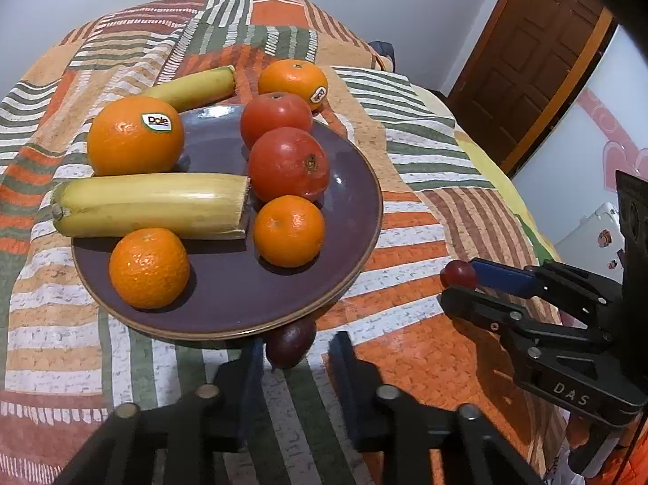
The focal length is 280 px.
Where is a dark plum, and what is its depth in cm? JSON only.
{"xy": [291, 342], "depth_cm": 11.1}
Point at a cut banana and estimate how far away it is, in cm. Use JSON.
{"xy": [151, 205], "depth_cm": 11.2}
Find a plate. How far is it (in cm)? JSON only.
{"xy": [357, 196], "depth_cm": 16.1}
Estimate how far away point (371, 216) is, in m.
0.147
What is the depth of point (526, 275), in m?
0.133
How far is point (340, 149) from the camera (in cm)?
18.3
